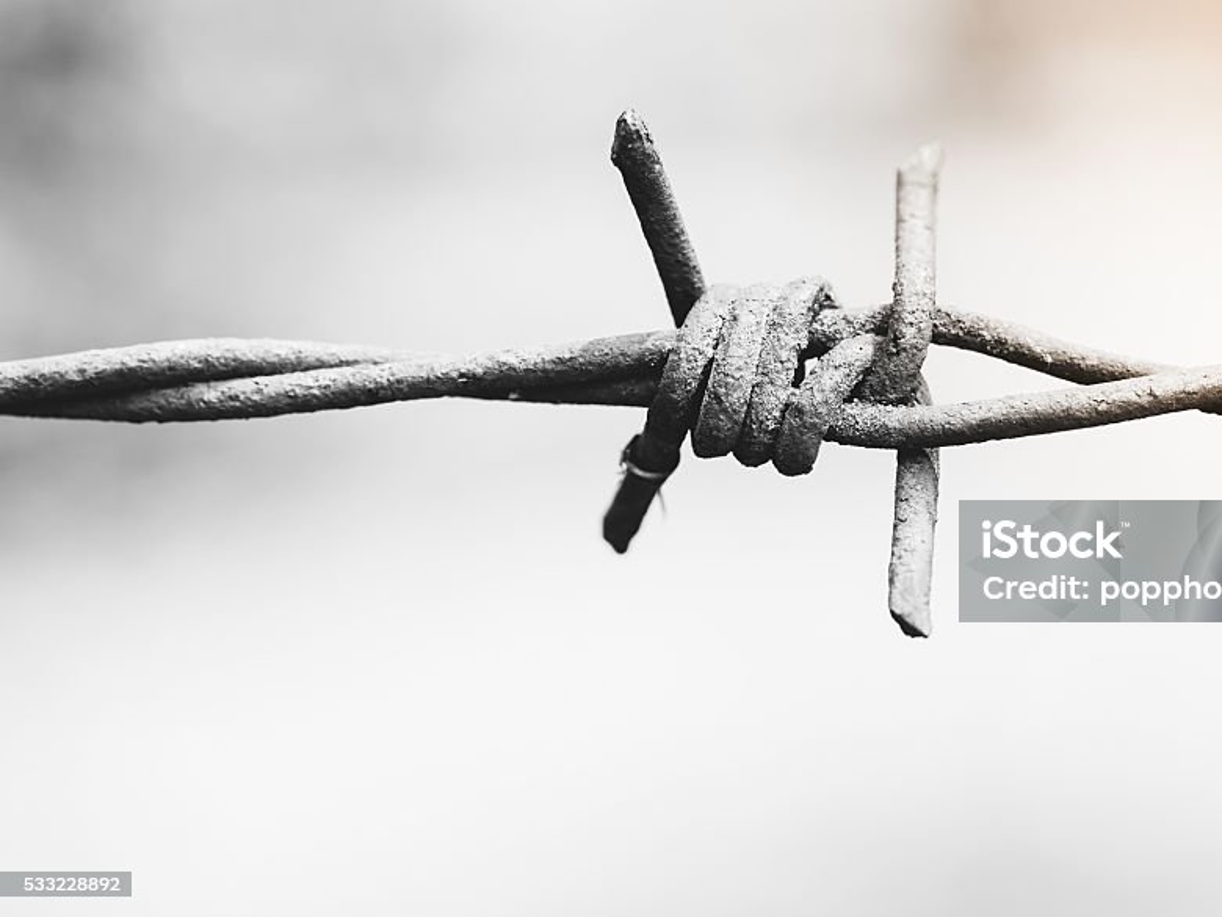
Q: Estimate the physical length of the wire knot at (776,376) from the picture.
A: around 3.5 cm
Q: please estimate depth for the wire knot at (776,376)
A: 10.0 cm.
